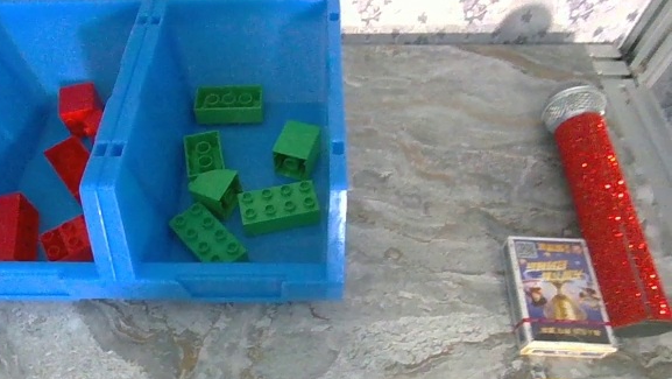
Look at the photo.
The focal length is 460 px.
Side to side, the width of the small printed box at pixel (559, 314) is about 6.4 centimetres.
A grasp on the green lego at pixel (277, 209) requires a jaw opening of about 3.5 centimetres.
Physically, the small printed box at pixel (559, 314) is about 8.9 centimetres in length.
The distance between the lens and the green lego at pixel (277, 209) is 37.1 centimetres.
The overall length of the green lego at pixel (277, 209) works out to 6.2 centimetres.
